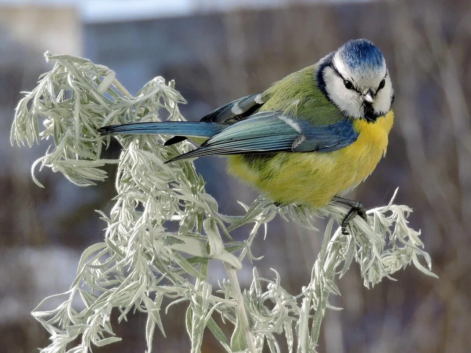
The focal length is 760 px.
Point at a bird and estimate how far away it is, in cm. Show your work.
Position in the image: (299, 130)
Edges: (101, 132), (393, 113)
Size in pixels = √((393 - 101)² + (132 - 113)²) = 293 px
True size ≈ 10.7 cm
Depth = focal length × true size / size in pixels = 760 × 10.7 / 293 = 27.8 cm
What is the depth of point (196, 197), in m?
0.216
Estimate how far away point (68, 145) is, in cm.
21.1
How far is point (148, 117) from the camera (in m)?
0.216
